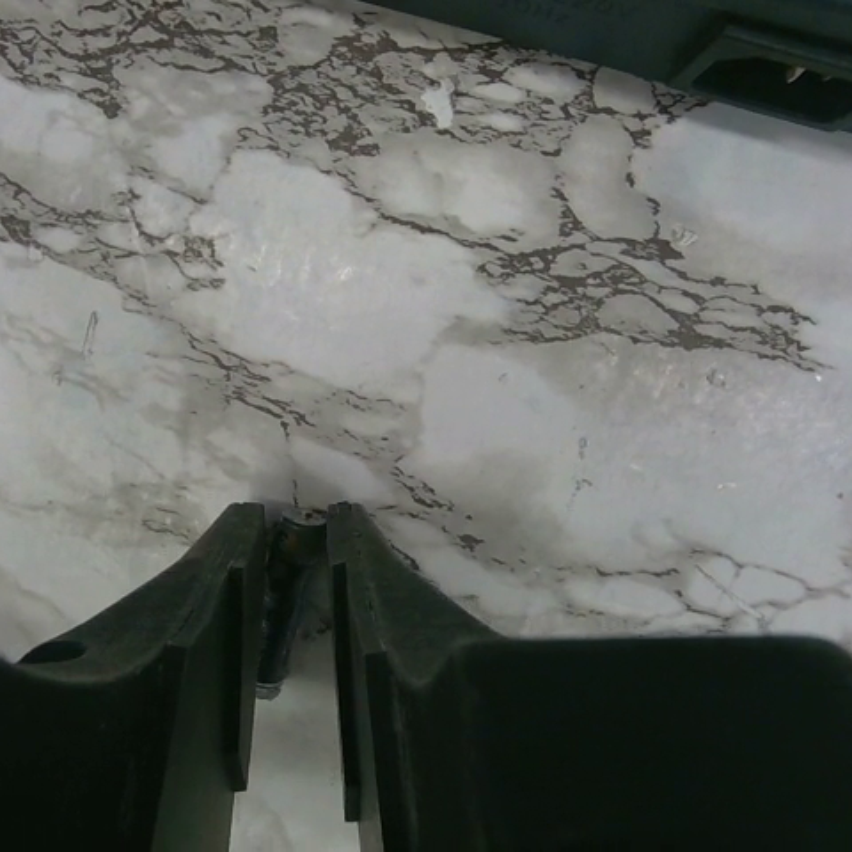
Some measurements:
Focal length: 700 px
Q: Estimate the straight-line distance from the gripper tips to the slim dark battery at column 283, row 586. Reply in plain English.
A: Estimated at 1.6 centimetres.
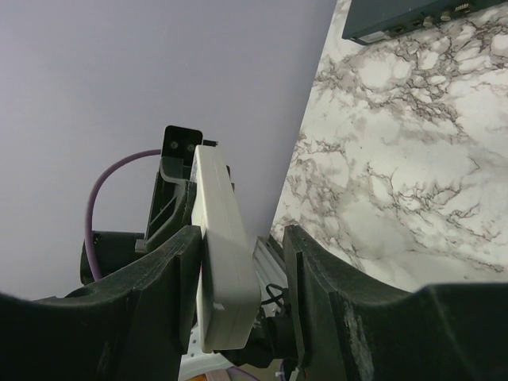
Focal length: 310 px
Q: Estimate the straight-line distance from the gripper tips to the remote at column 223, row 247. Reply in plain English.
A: Estimated at 1.5 centimetres.
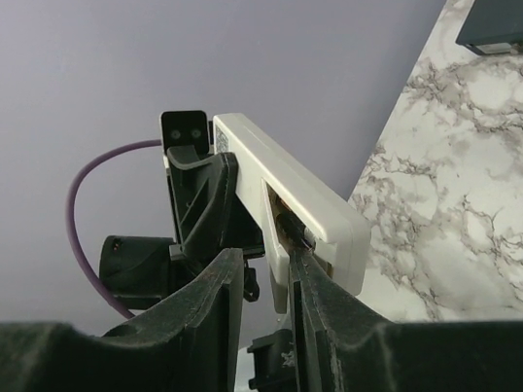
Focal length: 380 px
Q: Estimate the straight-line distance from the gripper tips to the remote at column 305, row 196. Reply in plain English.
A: Estimated at 2.8 centimetres.
